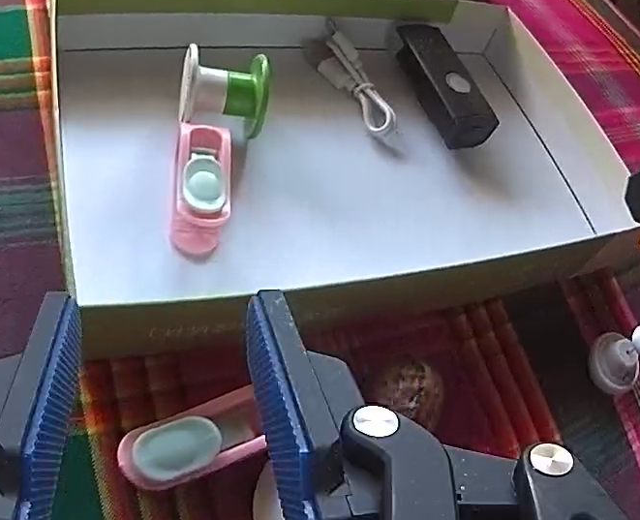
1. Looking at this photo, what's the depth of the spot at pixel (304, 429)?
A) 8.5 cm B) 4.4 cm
A
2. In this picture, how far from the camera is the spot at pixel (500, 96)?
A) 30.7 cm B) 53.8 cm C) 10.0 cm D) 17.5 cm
A
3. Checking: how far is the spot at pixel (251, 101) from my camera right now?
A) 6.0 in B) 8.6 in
B
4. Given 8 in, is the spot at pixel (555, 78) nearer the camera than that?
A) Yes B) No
B
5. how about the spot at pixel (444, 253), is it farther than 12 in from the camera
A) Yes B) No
B
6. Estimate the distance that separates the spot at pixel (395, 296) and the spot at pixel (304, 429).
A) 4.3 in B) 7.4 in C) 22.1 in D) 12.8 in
A
